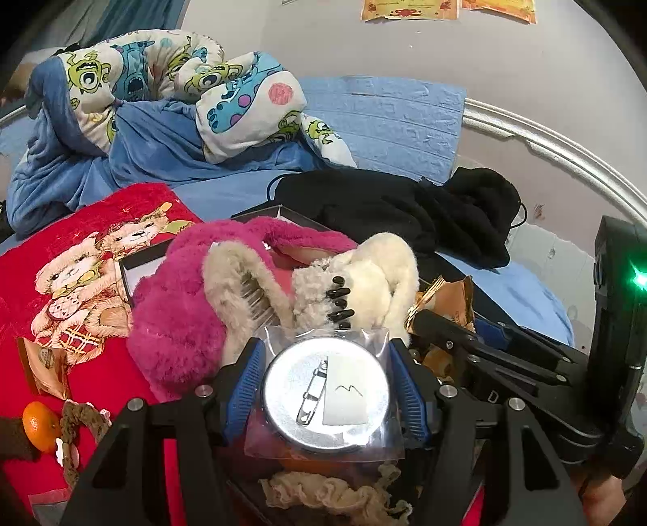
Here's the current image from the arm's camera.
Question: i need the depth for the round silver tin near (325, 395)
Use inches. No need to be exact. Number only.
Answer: 3

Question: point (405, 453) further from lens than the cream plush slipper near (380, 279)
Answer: No.

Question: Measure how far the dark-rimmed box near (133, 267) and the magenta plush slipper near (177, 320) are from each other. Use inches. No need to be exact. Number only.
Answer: 6

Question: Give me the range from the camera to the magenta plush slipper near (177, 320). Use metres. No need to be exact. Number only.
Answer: 0.09

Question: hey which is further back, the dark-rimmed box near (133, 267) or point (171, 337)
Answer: dark-rimmed box near (133, 267)

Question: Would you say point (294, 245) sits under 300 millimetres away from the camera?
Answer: Yes.

